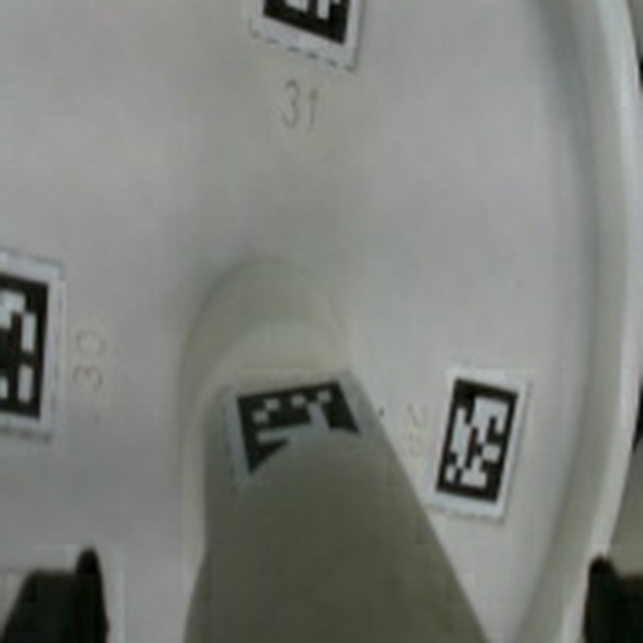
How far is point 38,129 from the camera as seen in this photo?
12.1 centimetres

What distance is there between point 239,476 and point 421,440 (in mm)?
89

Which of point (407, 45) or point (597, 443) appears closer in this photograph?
point (407, 45)

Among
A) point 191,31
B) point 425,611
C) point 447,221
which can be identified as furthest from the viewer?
point 447,221

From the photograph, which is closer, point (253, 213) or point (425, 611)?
point (425, 611)

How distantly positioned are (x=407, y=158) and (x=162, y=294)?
62 mm

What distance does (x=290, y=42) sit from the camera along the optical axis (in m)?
0.129

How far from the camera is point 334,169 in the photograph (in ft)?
0.450

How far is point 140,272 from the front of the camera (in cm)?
13.2

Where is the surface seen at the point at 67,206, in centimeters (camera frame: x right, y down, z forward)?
(-5.6, -1.4, 12.5)

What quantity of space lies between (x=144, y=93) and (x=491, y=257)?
0.090 m

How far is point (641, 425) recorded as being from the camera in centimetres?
17.9

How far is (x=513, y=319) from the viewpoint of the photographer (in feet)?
0.518

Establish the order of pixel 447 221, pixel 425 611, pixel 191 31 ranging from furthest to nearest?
1. pixel 447 221
2. pixel 191 31
3. pixel 425 611

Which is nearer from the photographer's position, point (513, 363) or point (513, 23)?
point (513, 23)

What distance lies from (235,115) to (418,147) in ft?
0.147

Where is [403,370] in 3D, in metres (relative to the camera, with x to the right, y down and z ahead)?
(0.022, 0.007, 0.153)

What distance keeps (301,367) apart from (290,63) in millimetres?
40

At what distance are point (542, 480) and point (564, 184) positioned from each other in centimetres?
5.0

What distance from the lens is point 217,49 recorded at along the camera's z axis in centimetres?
12.6

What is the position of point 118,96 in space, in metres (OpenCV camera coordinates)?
(-0.044, -0.027, 0.123)

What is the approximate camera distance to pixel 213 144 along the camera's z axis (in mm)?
130

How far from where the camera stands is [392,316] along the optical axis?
5.87 inches
